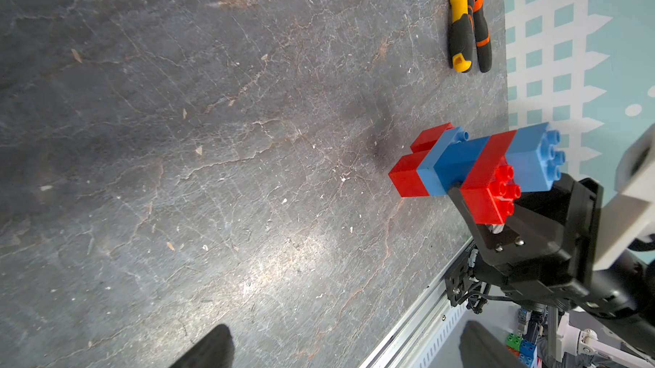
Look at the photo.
Estimate the sideways and vertical offset of the blue brick located at (534, 158) from the gripper's line of sight. I need it in centimeters. Number only. Use signs: + is right and down.
(12.3, -4.1)

How far forward along the gripper's axis does the blue brick located at (534, 158) sit relative to the gripper's fingertips in centimeters? Number only.
9.0

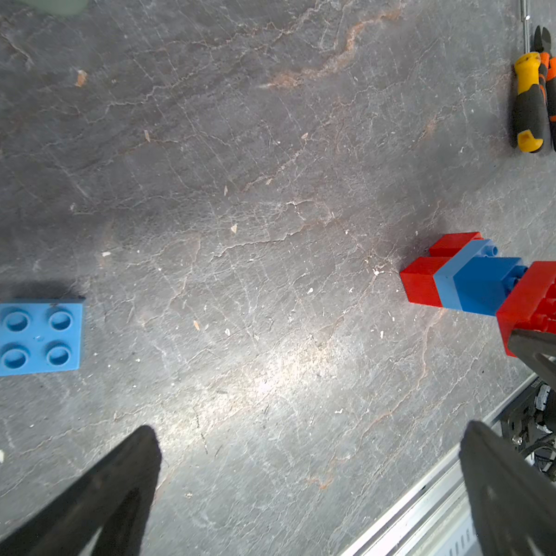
How far forward along the gripper's axis does the small blue brick located at (40, 325) sit relative to the gripper's fingertips in centimeters? Number only.
6.1

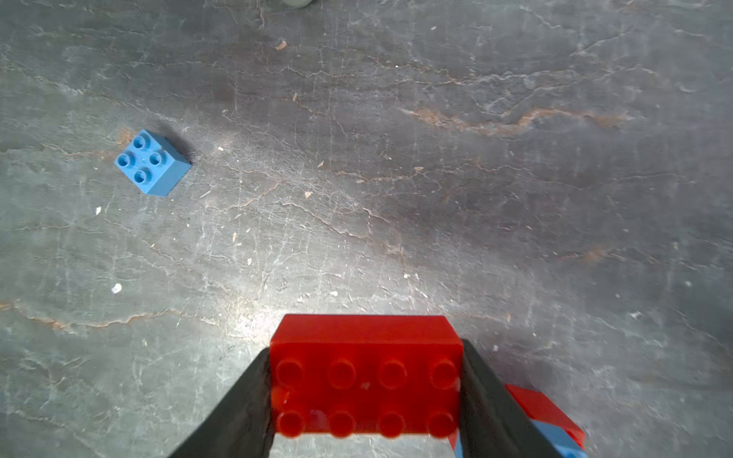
How far forward along the gripper's axis does the square blue lego brick located at (151, 163) sit relative to the gripper's fingertips in centimeters? Number only.
11.6

